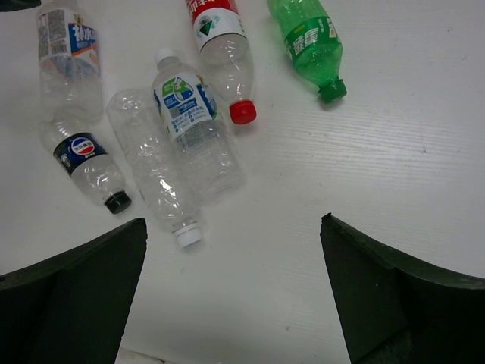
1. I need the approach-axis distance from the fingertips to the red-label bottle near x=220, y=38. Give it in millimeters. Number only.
280
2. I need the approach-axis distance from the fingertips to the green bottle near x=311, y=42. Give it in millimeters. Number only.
257
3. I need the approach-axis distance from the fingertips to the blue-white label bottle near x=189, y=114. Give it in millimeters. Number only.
201
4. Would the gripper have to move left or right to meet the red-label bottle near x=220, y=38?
left
